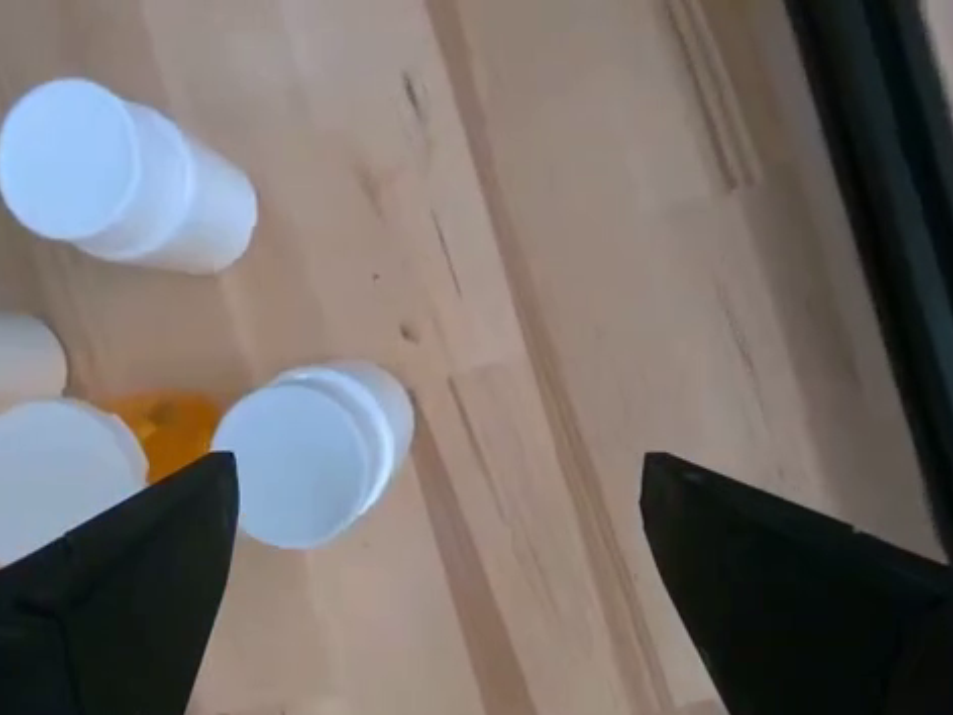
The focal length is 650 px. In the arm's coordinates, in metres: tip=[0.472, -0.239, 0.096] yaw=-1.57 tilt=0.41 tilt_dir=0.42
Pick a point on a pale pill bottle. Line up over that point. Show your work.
Pale pill bottle: at (118, 188)
Spot straight below the gripper: (473, 429)
Offset right in the image: about -0.073 m
Offset up in the image: about 0.057 m
Image right, in the arm's axes = (cos(yaw), sin(yaw)) = (cos(-1.57), sin(-1.57)) = (0.001, -1.000)
Image up, in the arm's axes = (-sin(yaw), cos(yaw)) = (1.000, 0.001)
Move = offset right * image right + offset up * image up = -0.073 * (0.001, -1.000) + 0.057 * (1.000, 0.001) = (0.057, 0.073) m
New position = tip + move = (0.472, -0.239) + (0.057, 0.073) = (0.529, -0.166) m
Length of the move = sqrt(0.057^2 + 0.073^2) = 0.093 m
Lined up before the move (within 0.02 m)? 0.093 >= 0.02, so no
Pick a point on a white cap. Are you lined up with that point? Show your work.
White cap: at (55, 467)
Spot straight below the gripper: (473, 429)
Offset right in the image: about -0.093 m
Offset up in the image: about -0.005 m
Image right, in the arm's axes = (cos(yaw), sin(yaw)) = (cos(-1.57), sin(-1.57)) = (0.001, -1.000)
Image up, in the arm's axes = (-sin(yaw), cos(yaw)) = (1.000, 0.001)
Move = offset right * image right + offset up * image up = -0.093 * (0.001, -1.000) + (-0.005) * (1.000, 0.001) = (-0.005, 0.093) m
New position = tip + move = (0.472, -0.239) + (-0.005, 0.093) = (0.467, -0.146) m
Length of the move = sqrt((-0.005)^2 + 0.093^2) = 0.093 m
Lined up (within 0.02 m)? 0.093 >= 0.02, so no
